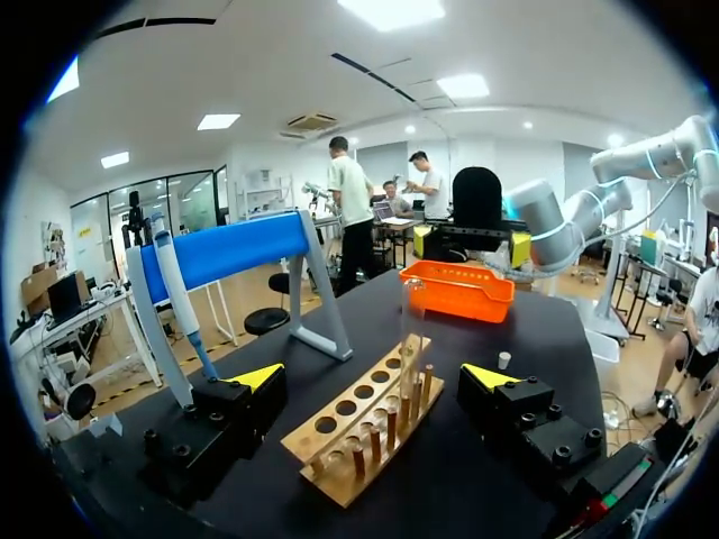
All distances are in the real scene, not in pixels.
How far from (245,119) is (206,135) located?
2.860 feet

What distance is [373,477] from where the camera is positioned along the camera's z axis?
0.20m

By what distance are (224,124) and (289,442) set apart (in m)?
4.18

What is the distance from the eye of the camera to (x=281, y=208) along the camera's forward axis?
15.341ft

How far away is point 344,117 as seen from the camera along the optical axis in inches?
138.00

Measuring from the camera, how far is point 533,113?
2.36 m

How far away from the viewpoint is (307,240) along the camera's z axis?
381mm

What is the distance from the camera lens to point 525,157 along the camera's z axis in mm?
3726

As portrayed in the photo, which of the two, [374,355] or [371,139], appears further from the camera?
[371,139]

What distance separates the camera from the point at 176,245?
0.22 metres

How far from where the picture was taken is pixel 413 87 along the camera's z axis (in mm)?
2352

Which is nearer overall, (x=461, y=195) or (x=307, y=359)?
(x=461, y=195)

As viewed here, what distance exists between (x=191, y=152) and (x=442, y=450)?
18.647 feet

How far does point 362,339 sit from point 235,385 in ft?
1.42

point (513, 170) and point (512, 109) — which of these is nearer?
point (512, 109)

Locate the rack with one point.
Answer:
(366, 432)

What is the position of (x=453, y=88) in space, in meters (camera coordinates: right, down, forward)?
(1.066, -2.513, 2.202)

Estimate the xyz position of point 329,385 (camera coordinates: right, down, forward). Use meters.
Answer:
(-0.068, 0.172, 0.363)
